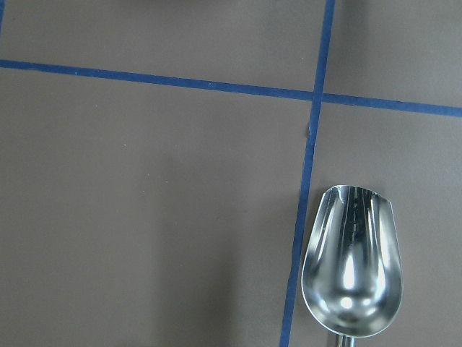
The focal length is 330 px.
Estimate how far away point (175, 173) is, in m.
0.387
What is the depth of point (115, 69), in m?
0.397
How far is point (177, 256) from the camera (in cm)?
38.4
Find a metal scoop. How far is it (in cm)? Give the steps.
Position in the image: (351, 271)
Endpoints: (302, 266), (401, 266)
Apparent span = 401 - 302 = 99 px
Physical span: about 10.0 cm
Depth = focal length * physical span / apparent span = 330 * 10.0 / 99 = 33.3 cm
